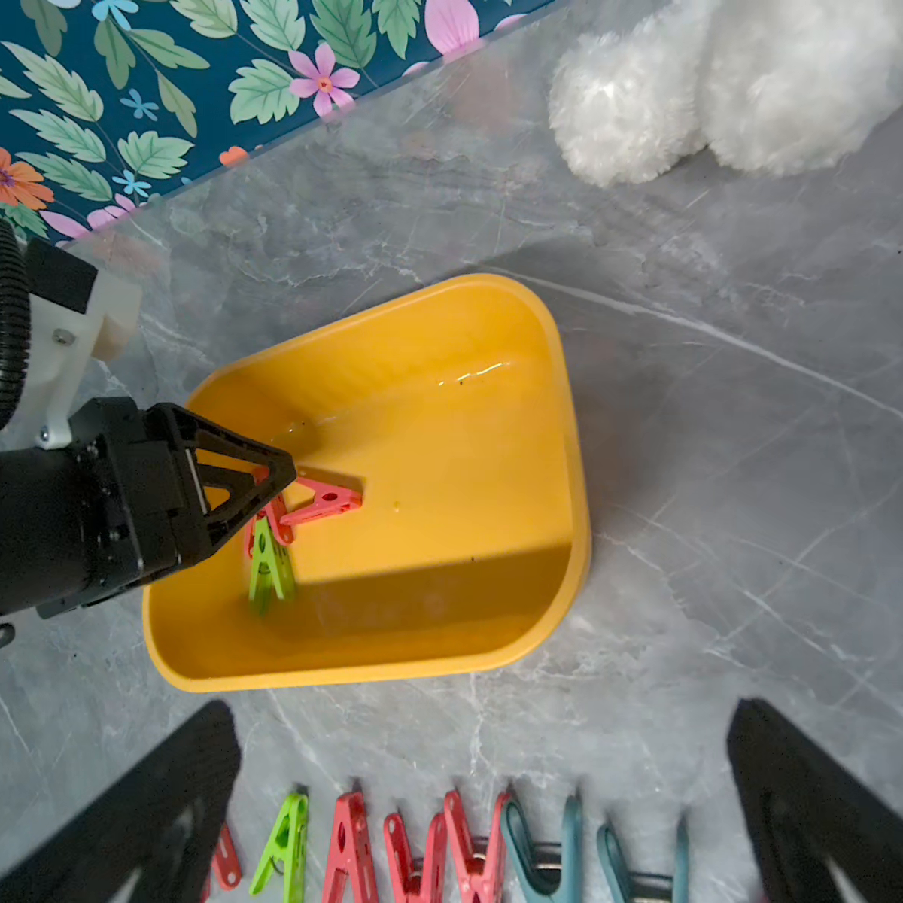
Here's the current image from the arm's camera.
(1) In a list sorted by decreasing x-coordinate, would an object exactly at the image centre come before or after the green clothespin at x=285, y=848?
Solution: before
(2) Which side of the green clothespin at x=285, y=848 do I nudge, right or left, so it ends up farther from the middle of the image?
Solution: right
